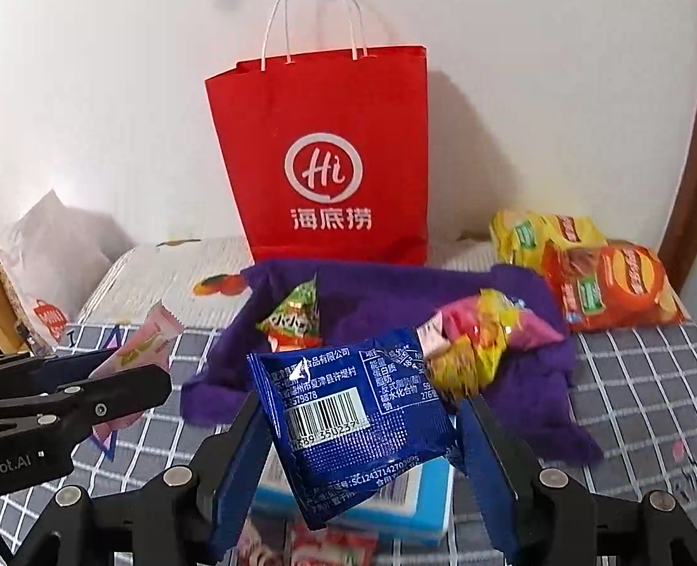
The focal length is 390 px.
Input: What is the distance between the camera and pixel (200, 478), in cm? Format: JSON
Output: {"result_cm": 7.1}
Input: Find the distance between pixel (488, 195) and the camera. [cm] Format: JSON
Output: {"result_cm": 54.0}
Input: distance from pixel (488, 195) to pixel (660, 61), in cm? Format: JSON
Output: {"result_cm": 36.1}
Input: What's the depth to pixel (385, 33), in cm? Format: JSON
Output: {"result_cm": 41.2}
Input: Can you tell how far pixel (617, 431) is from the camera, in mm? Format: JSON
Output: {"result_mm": 286}
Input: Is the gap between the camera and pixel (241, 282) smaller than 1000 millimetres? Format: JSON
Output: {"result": true}
